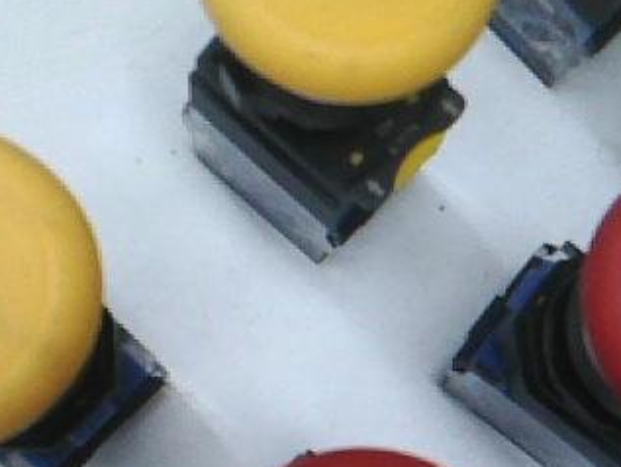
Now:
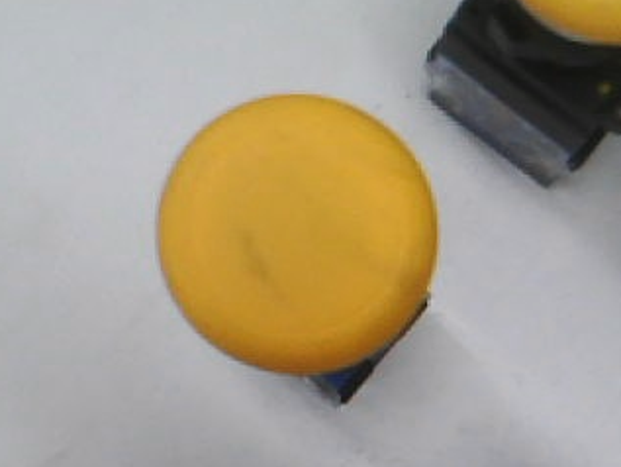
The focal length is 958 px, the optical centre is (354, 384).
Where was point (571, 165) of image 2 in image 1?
[332, 241]
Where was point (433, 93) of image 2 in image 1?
[199, 151]
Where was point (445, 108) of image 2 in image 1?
[212, 169]
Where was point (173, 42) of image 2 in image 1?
out of view
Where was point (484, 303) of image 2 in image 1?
[240, 383]
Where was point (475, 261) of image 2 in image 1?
[233, 337]
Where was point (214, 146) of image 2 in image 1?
out of view
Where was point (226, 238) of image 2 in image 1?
out of view
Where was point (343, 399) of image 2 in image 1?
out of view
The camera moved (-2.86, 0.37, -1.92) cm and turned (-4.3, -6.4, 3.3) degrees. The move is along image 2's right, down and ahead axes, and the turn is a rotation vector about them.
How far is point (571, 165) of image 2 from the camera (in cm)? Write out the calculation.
In image 1: (332, 241)
Lens distortion: small
Without the rotation = (332, 241) rotated by (4.3, 6.4, -3.3) degrees = (429, 164)
Shift in x = 429 - 571 = -142 px
Pixels from centre = 429 - 354 = 75 px
Depth = (focal length × move right - pixels from centre × move ahead) / shift = (958 × (-2.86) - 75 × (-1.92)) / (-142) = (-2739.88 - (-144)) / (-142) = -2595.88 / (-142) = 18.3 cm
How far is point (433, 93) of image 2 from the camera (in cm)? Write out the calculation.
In image 1: (199, 151)
Lens distortion: small
Without the rotation = (199, 151) rotated by (4.3, 6.4, -3.3) degrees = (290, 83)
Shift in x = 290 - 433 = -143 px
Pixels from centre = 290 - 354 = -64 px
Depth = (focal length × move right - pixels from centre × move ahead) / shift = (958 × (-2.86) - (-64) × (-1.92)) / (-143) = (-2739.88 - 122.88) / (-143) = -2862.76 / (-143) = 20.0 cm
